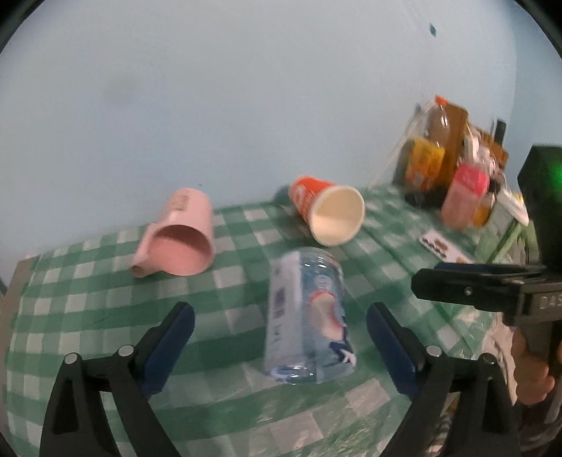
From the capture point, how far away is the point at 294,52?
267 millimetres

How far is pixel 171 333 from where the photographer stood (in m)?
0.081

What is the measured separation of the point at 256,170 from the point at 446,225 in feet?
1.369

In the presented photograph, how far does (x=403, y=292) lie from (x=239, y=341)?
20.9cm

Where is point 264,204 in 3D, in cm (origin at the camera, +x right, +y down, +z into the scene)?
(-2.9, -4.2, 39.4)

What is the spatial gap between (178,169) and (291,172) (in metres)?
0.195

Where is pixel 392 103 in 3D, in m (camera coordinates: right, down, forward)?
(0.242, -0.277, 0.393)

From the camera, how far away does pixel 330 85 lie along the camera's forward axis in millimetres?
325

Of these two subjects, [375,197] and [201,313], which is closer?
[201,313]

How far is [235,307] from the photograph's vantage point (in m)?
0.221

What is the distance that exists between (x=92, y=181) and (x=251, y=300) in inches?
11.41

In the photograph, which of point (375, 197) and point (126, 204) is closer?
point (126, 204)

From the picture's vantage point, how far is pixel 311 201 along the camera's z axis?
0.963 ft

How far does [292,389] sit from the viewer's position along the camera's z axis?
154 millimetres

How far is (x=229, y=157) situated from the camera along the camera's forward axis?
332 millimetres

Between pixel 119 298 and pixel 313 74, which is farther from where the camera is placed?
pixel 313 74

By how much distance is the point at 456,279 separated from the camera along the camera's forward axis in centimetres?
9.3

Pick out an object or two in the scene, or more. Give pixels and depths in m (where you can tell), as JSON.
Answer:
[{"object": "clear plastic cup", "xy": [308, 318]}, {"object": "pink mug", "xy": [178, 238], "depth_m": 0.276}]
